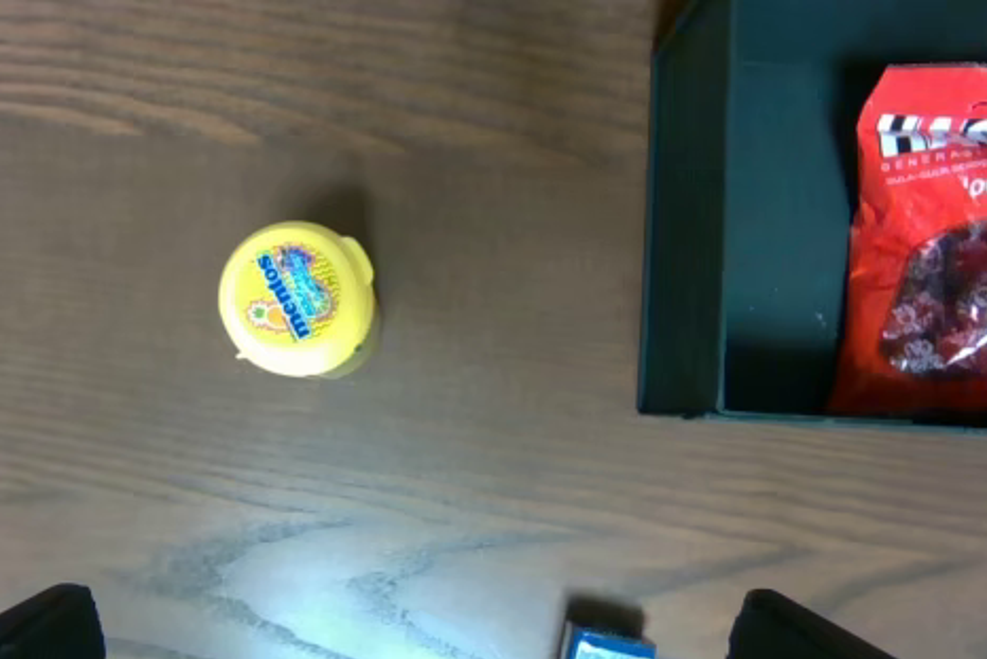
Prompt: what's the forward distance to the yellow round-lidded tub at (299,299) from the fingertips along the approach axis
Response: Approximately 162 millimeters

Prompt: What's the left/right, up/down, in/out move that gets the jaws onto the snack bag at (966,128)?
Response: 243 millimeters to the right, then 41 millimeters up, then 244 millimeters forward

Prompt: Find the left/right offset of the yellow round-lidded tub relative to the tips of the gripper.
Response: 38 millimeters to the left

